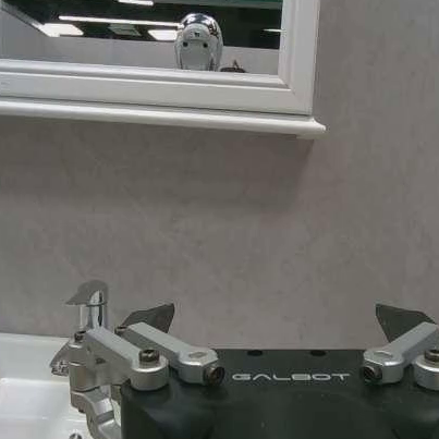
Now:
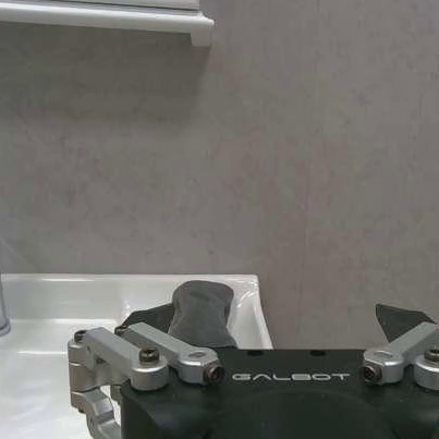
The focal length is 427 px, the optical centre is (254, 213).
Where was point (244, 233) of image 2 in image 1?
[336, 319]
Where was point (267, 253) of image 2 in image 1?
[358, 340]
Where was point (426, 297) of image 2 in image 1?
out of view
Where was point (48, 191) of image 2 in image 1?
[154, 267]
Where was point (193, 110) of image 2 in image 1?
[293, 198]
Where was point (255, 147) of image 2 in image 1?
[352, 236]
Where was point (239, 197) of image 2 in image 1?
[333, 284]
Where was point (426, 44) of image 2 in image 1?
out of view
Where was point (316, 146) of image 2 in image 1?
[414, 237]
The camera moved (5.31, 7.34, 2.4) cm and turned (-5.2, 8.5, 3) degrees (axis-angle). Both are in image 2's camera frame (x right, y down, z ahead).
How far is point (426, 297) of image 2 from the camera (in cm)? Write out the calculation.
Match in image 1: out of view, so can't triangulate
Depth by eye ≈ 77.0 cm
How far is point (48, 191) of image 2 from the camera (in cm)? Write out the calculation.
Match in image 1: (154, 267)
Lens distortion: small
Without the rotation = (154, 267) rotated by (5.2, -8.5, -3) degrees = (87, 237)
Parallax in y = 237 − 191 = 46 px
Pixels from centre = 237 − 213 = 24 px
Depth = (focal length × move down − pixels from centre × move ahead) ÷ parallax = (427 × 7.34 − 24 × 2.4) ÷ 46 = (3134.18 − 57.6) ÷ 46 = 3076.58 ÷ 46 = 66.9 cm
